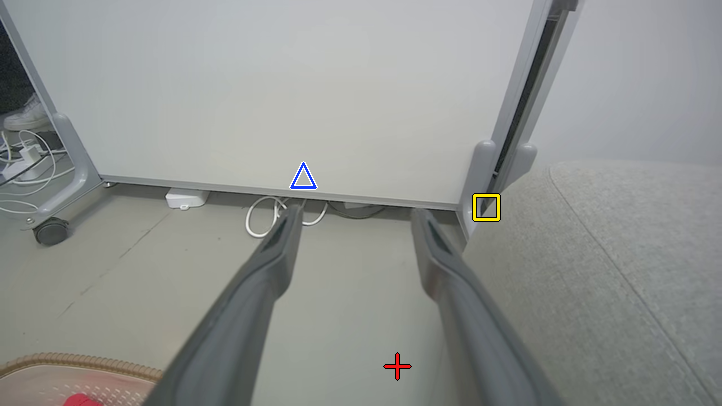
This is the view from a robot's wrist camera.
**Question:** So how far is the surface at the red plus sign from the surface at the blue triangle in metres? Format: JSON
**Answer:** {"value_m": 0.427}

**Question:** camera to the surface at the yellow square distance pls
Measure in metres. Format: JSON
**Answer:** {"value_m": 0.634}

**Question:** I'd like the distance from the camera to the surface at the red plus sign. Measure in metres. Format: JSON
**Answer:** {"value_m": 0.432}

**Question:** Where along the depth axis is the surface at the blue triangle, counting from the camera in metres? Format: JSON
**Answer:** {"value_m": 0.641}

